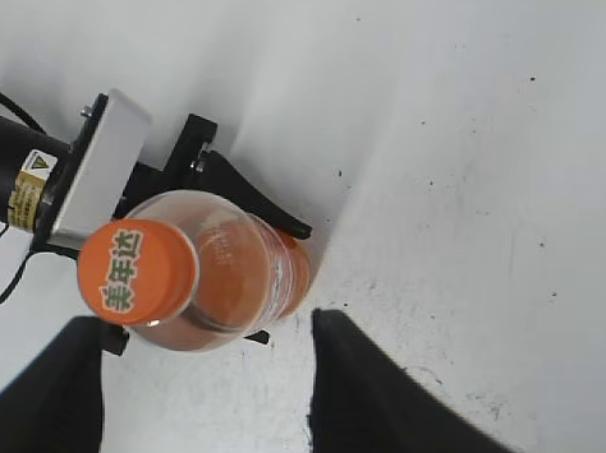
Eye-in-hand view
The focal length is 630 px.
With respect to the gripper tips, the lateral displacement of the orange cap at column 137, row 263 is 0.7 inches left.
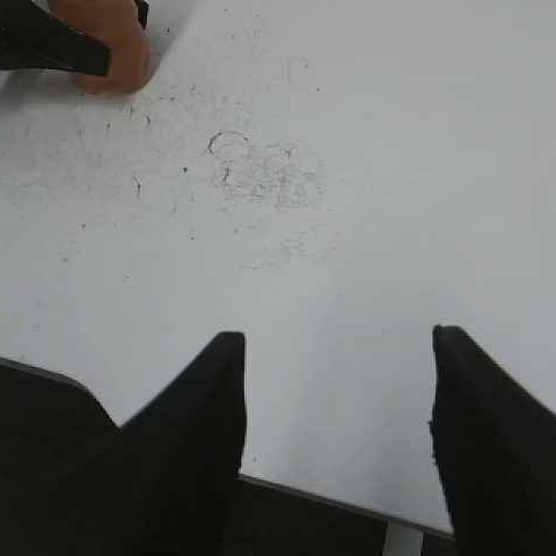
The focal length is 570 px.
With respect to the gripper tips, the lateral displacement of the bottle at column 107, row 20 is 5.8 inches left.
